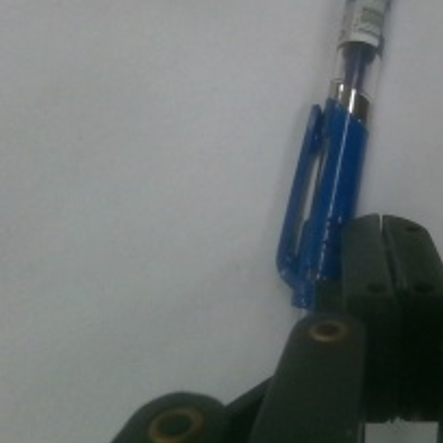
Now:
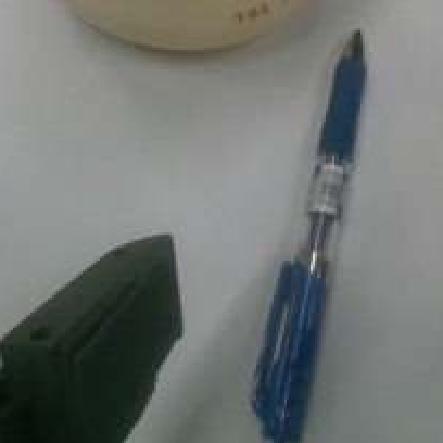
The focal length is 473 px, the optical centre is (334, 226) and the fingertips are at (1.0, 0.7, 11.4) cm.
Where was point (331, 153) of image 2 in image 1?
out of view
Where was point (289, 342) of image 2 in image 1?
[324, 195]
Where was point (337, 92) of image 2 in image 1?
out of view
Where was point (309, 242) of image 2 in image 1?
[345, 79]
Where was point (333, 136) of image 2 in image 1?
out of view
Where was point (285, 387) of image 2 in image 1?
[320, 247]
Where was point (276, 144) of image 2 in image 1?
out of view
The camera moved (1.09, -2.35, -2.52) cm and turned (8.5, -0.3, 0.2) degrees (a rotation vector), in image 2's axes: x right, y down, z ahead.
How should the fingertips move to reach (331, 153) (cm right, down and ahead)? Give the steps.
Same point in image 1: out of view, so can't triangulate
Estimated depth ≈ 15.5 cm
Right of the camera = (x - centre x) · depth / focal length = (331 - 334) · 15.5 / 473 = -0.1 cm
Down from the camera = (y - centre y) · depth / focal length = (153 - 226) · 15.5 / 473 = -2.4 cm
From the fingertips = (right, down, depth) - fingertips = (-0.1, -2.4, 15.5) - (1.0, 0.7, 11.4) = (-1.1, -3.1, 4.1) cm
Would the fingertips close on that exact spot? no
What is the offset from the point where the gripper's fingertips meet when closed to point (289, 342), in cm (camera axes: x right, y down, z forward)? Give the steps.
Same point in image 1: (324, 195)
Lens distortion: small
Without the rotation = (324, 195) rotated by (-8.5, 0.3, -0.2) degrees = (326, 265)
Disparity in y = 265 - 342 = -77 px
Pixels from centre = 265 - 226 = 39 px
Depth = (focal length · move down - pixels from centre · move ahead) / disparity = (473 · (-2.35) - 39 · (-2.52)) / (-77) = (-1111.55 - (-98.28)) / (-77) = -1013.27 / (-77) = 13.2 cm
Right of the camera = (x - centre x) · depth / focal length = (289 - 334) · 13.2 / 473 = -1.3 cm
Down from the camera = (y - centre y) · depth / focal length = (342 - 226) · 13.2 / 473 = 3.2 cm
From the fingertips = (right, down, depth) - fingertips = (-1.3, 3.2, 13.2) - (1.0, 0.7, 11.4) = (-2.3, 2.5, 1.8) cm
Would the fingertips close on that exact spot? no
